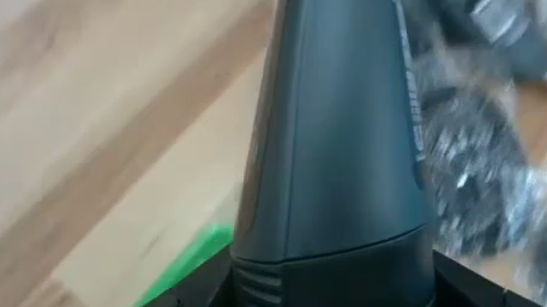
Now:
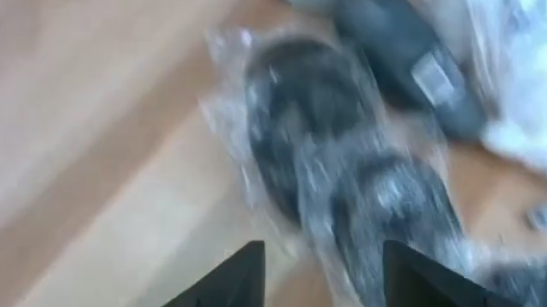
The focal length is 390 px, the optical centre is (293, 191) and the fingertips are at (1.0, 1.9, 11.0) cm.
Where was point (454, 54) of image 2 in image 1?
out of view
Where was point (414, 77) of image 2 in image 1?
[472, 14]
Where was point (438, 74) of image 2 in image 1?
[497, 12]
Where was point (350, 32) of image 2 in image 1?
out of view
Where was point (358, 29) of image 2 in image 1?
out of view
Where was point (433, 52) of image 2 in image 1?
out of view
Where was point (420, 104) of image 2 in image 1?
[478, 39]
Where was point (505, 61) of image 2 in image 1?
out of view
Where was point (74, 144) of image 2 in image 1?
[150, 87]
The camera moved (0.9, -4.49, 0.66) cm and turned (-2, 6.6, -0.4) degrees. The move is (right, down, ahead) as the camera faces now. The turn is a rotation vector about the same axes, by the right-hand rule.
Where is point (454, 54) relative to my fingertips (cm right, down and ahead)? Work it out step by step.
In image 1: out of view, so can't triangulate
Estimated depth ≈ 23.7 cm
Right of the camera = (x - centre x) · depth / focal length = (454 - 293) · 23.7 / 390 = 9.8 cm
Down from the camera = (y - centre y) · depth / focal length = (54 - 191) · 23.7 / 390 = -8.3 cm
Offset = (right, down, depth) - fingertips = (9.8, -8.3, 23.7) - (1.0, 1.9, 11.0) = (8.8, -10.2, 12.7) cm
Would closing now pinch that exact spot? no
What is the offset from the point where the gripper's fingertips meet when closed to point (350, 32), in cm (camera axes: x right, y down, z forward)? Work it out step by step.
In image 1: out of view, so can't triangulate
Estimated depth ≈ 22.3 cm
Right of the camera = (x - centre x) · depth / focal length = (350 - 293) · 22.3 / 390 = 3.3 cm
Down from the camera = (y - centre y) · depth / focal length = (32 - 191) · 22.3 / 390 = -9.1 cm
Offset = (right, down, depth) - fingertips = (3.3, -9.1, 22.3) - (1.0, 1.9, 11.0) = (2.3, -11.0, 11.3) cm
Would closing now pinch that exact spot? no
